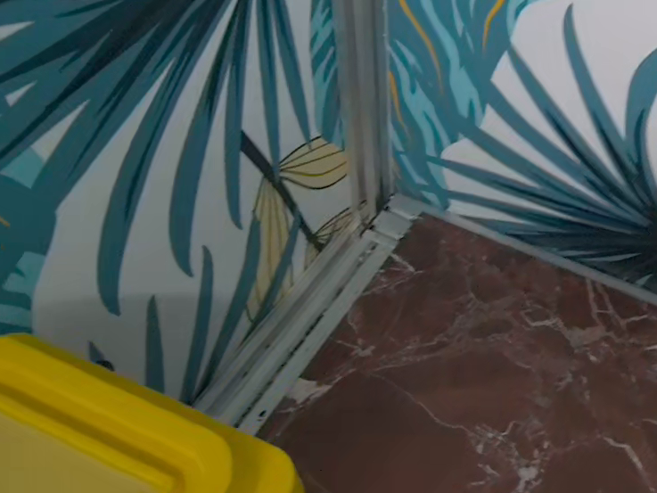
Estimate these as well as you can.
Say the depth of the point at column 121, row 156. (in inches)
Roughly 16.0 in from the viewpoint.
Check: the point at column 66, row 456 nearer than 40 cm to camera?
yes
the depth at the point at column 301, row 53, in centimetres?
It's 51.1 cm away.
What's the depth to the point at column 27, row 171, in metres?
The depth is 0.363 m.
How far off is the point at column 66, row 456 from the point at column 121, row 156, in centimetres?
I get 17.2 cm.
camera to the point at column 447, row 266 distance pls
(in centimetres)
I'd say 56.3 cm.
